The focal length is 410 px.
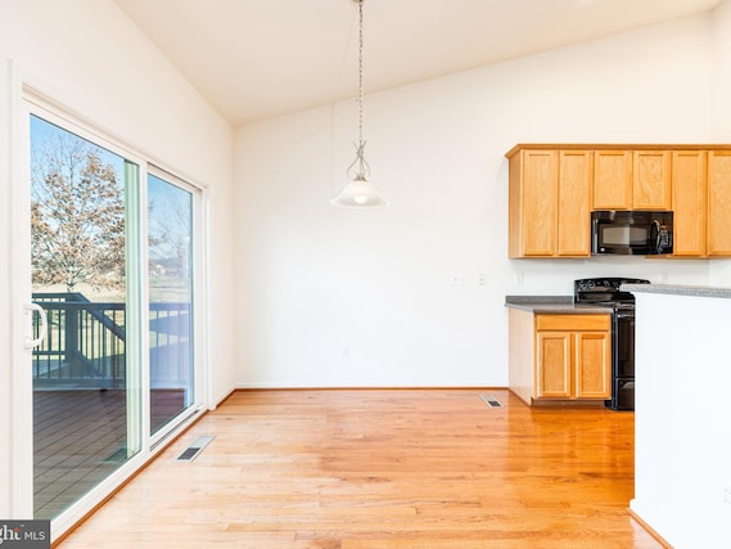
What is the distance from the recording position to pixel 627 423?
336 centimetres

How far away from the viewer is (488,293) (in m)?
4.32

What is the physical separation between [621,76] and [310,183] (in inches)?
136

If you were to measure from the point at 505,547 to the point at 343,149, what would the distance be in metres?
3.69

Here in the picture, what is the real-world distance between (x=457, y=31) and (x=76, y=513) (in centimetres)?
419

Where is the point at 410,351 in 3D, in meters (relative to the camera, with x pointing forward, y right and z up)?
(4.35, 0.48, -0.82)

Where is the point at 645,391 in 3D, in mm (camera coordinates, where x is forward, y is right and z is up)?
(2007, 1391, -581)

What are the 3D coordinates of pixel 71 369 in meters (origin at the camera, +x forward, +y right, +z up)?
(2.10, -1.49, -0.48)

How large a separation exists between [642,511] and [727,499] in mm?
558

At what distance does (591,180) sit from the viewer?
3923 mm

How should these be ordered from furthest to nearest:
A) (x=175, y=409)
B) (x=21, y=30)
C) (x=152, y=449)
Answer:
(x=175, y=409) > (x=152, y=449) > (x=21, y=30)

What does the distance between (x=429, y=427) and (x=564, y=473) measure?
1049 millimetres

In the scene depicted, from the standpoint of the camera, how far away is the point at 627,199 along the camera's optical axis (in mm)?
3919

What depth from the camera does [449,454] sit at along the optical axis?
278 cm

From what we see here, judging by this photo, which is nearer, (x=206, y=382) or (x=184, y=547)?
(x=184, y=547)

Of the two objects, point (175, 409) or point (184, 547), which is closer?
point (184, 547)

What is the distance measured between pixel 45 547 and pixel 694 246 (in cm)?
525

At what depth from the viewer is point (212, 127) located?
12.5 feet

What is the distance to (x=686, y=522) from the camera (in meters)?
1.75

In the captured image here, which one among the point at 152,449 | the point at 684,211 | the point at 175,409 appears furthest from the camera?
the point at 684,211

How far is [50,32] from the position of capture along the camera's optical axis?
72.5 inches

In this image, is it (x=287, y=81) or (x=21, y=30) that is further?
(x=287, y=81)

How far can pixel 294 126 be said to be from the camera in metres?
4.36
